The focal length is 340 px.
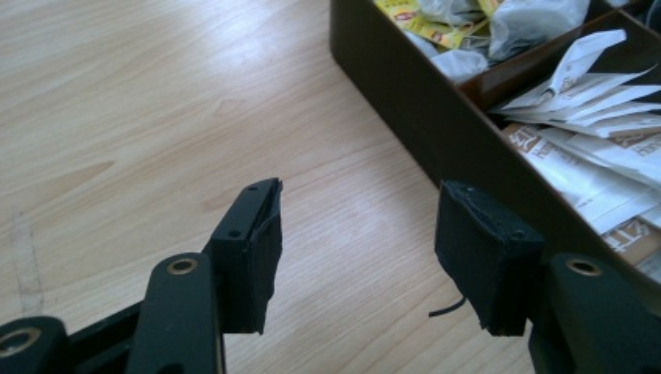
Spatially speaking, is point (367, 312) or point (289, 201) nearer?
point (367, 312)

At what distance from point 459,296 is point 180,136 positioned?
179 mm

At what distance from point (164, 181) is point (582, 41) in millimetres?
238

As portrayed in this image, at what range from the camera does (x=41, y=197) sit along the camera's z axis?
18.4cm

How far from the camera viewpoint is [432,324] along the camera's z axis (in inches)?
6.29

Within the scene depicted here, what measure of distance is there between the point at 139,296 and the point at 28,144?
122 mm

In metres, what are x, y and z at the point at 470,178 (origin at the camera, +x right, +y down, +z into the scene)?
(0.066, -0.004, 0.159)

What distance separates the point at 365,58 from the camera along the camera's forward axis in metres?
0.195

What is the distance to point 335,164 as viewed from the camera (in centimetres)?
19.7

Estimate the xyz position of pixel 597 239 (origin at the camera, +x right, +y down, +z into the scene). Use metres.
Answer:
(0.085, 0.017, 0.107)

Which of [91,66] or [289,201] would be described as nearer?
[289,201]

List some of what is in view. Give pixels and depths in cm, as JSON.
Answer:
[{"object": "box wall", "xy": [413, 109], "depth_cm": 17.5}]

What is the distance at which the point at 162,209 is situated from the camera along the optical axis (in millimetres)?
182

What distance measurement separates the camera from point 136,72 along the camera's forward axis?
0.738 feet

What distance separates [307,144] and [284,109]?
0.030 metres

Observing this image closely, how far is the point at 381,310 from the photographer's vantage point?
0.162 m

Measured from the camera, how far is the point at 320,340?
0.156m

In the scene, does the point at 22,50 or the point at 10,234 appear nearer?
the point at 10,234
